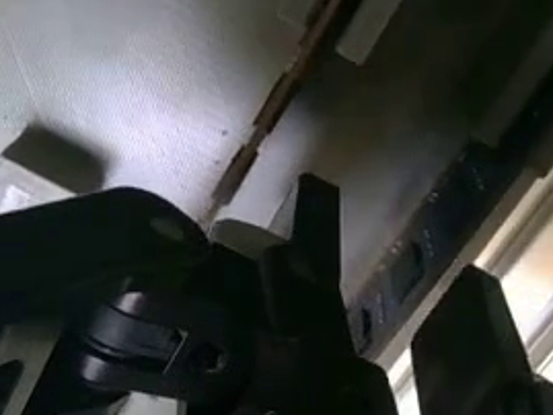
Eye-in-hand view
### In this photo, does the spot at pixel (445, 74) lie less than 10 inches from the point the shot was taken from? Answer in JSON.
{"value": true}

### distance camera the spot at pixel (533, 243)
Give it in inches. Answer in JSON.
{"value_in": 6.7}

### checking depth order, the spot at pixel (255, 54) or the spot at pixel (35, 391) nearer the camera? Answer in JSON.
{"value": "spot at pixel (35, 391)"}

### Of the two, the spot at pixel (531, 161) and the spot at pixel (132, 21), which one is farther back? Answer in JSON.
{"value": "spot at pixel (132, 21)"}

